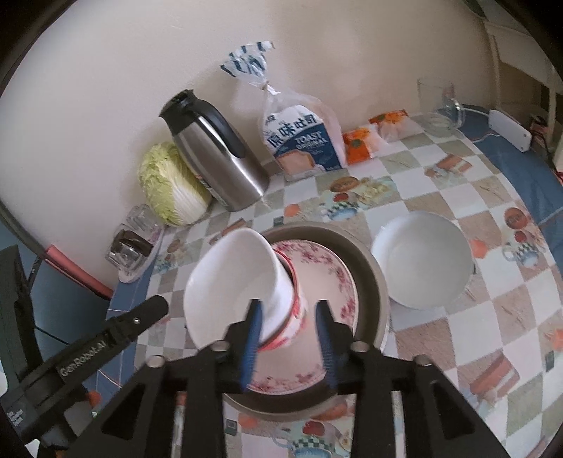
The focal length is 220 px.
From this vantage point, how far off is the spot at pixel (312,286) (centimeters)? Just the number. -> 25.3
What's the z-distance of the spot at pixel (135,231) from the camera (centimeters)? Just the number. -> 57.7
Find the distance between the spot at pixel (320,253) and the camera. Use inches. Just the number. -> 9.8
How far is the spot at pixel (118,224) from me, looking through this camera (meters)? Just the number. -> 0.711
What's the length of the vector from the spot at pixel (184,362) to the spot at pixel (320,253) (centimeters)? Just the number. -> 20.1
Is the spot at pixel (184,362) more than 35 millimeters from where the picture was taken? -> yes
